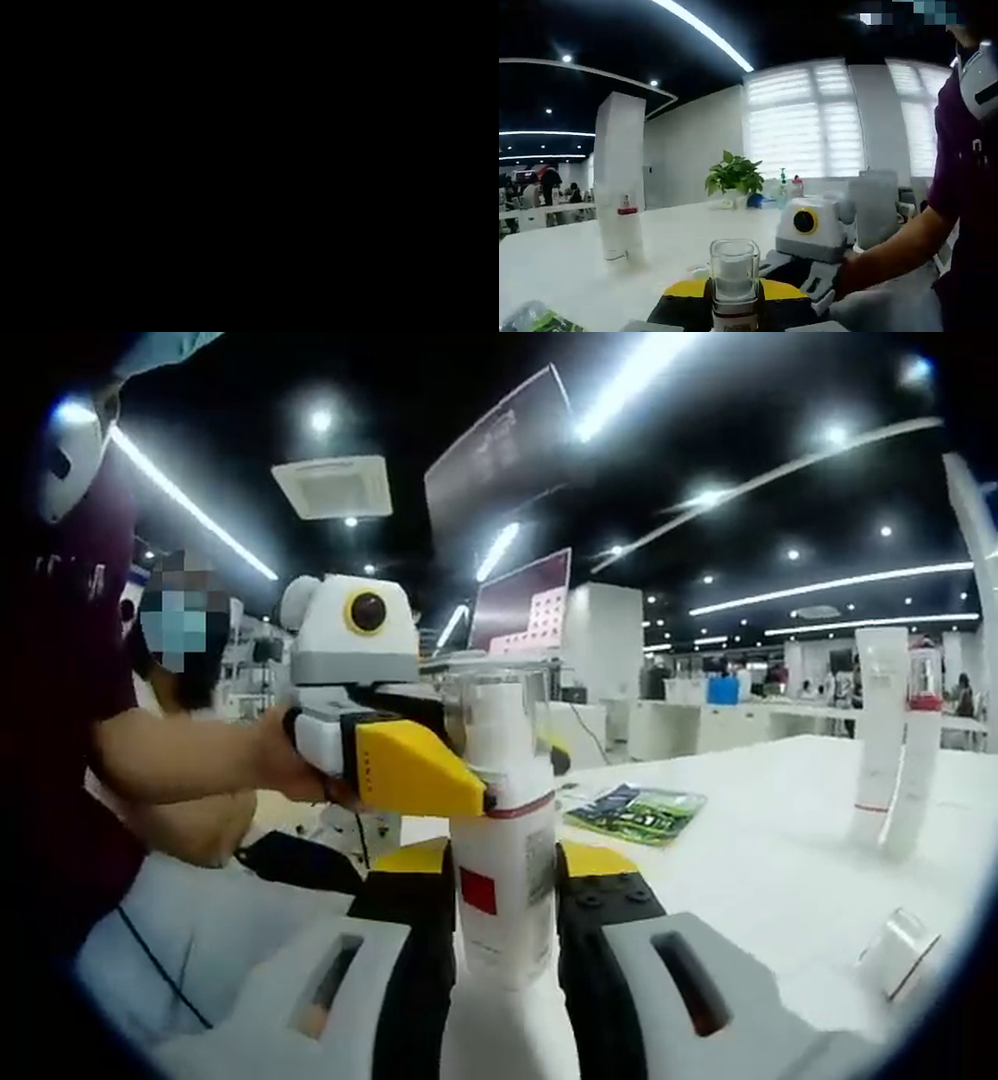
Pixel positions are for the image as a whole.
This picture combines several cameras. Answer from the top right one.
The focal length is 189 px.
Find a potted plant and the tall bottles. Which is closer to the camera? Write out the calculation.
Potted plant: pixel (737, 176), depth ≈ 117.7 cm
Tall bottles: pixel (621, 229), depth ≈ 32.3 cm
Comparison: 32.3 < 117.7
Closer: tall bottles
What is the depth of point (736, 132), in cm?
280.2
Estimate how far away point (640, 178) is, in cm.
280.6
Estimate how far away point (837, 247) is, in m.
0.155
